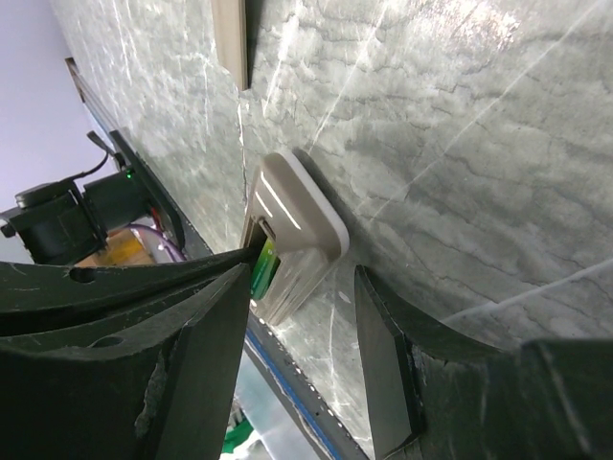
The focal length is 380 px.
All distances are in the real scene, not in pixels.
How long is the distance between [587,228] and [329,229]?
7.6cm

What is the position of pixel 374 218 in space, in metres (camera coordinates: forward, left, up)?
(0.129, -0.021, 0.003)

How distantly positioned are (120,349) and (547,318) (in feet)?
0.310

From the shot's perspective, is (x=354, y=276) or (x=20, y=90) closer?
(x=354, y=276)

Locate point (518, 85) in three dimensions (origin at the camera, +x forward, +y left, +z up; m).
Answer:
(0.073, -0.040, 0.028)

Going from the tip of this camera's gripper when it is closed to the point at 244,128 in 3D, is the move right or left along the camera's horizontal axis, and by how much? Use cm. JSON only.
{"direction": "left", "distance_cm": 2.8}

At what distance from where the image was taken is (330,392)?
25.1 cm

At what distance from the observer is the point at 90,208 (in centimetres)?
41.5

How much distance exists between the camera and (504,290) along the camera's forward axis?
3.83 inches

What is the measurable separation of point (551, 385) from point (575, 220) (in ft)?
0.187

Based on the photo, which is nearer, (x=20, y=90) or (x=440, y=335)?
(x=440, y=335)

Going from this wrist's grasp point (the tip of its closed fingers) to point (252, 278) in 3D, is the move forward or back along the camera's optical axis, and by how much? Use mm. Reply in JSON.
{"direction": "forward", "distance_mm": 35}

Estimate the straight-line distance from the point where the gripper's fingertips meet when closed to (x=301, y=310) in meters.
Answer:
0.085

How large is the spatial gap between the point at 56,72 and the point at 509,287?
72.2cm

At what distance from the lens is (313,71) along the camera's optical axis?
12.1 cm

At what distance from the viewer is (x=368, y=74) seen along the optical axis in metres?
0.103

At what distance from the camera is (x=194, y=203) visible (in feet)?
1.077

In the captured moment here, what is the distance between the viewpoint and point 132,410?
0.193ft

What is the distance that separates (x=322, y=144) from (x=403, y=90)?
0.145 ft

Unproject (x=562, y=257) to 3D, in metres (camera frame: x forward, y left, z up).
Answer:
(0.081, -0.054, -0.006)

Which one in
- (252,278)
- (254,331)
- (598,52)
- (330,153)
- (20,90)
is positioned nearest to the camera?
(598,52)

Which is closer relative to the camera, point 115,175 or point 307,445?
point 307,445

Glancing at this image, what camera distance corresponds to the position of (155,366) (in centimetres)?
6.6

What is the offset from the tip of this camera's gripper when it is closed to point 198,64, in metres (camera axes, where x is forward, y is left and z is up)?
(0.043, 0.054, 0.102)

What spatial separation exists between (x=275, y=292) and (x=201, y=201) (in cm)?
15.2

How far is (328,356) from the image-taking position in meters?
0.226

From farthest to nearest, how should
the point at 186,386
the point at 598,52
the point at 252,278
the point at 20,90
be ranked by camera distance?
1. the point at 20,90
2. the point at 252,278
3. the point at 186,386
4. the point at 598,52
